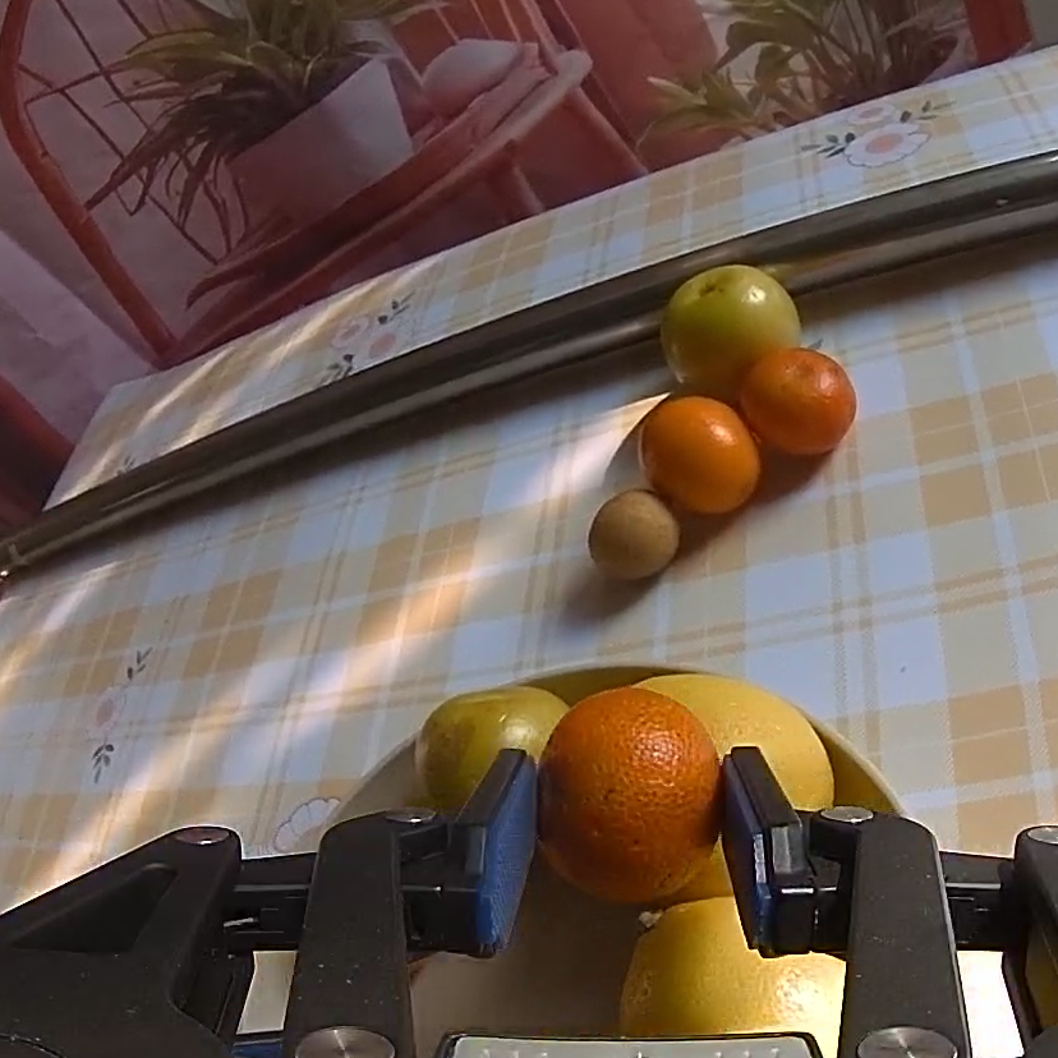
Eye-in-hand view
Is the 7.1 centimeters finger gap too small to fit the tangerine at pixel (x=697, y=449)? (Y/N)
N
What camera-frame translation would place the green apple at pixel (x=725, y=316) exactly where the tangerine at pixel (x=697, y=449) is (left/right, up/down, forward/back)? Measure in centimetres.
1.1 to the left, then 4.6 down, then 1.7 back
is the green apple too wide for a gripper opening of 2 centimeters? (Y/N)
Y
